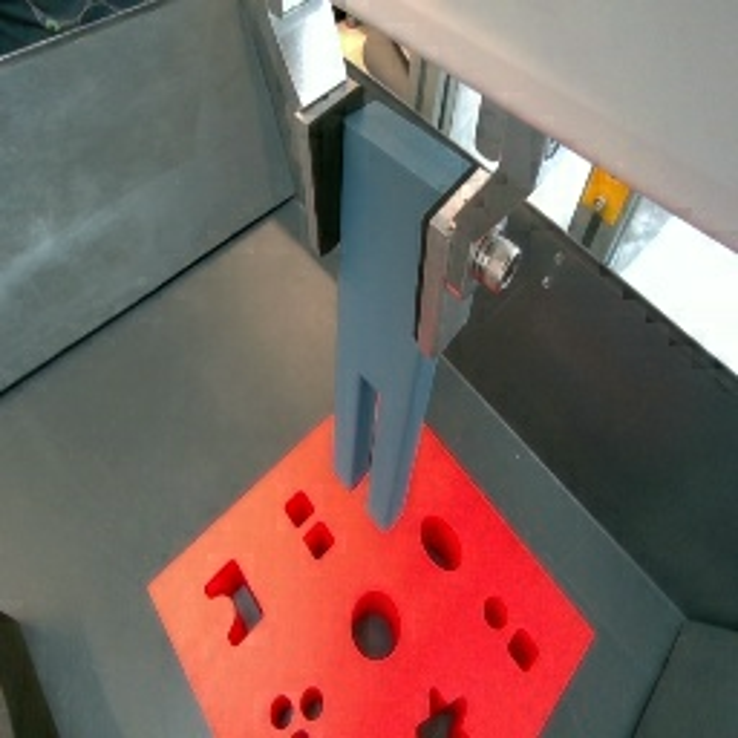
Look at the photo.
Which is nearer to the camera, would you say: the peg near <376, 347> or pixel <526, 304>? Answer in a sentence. In the comparison between the peg near <376, 347> and pixel <526, 304>, the closer to the camera is the peg near <376, 347>.
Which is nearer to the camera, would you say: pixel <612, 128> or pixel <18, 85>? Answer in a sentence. In the comparison between pixel <612, 128> and pixel <18, 85>, the closer to the camera is pixel <612, 128>.
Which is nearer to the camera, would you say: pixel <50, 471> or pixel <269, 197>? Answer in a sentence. In the comparison between pixel <50, 471> and pixel <269, 197>, the closer to the camera is pixel <50, 471>.
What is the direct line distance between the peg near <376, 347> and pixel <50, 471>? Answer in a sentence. The peg near <376, 347> and pixel <50, 471> sit about 384 mm from each other.
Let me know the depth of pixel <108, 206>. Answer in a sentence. The distance from the camera to pixel <108, 206> comes out to 476 mm.
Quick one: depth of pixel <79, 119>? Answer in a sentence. The image puts pixel <79, 119> at a depth of 461 mm.
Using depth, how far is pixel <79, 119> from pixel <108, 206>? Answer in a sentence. The real-world distance between pixel <79, 119> and pixel <108, 206> is approximately 69 mm.
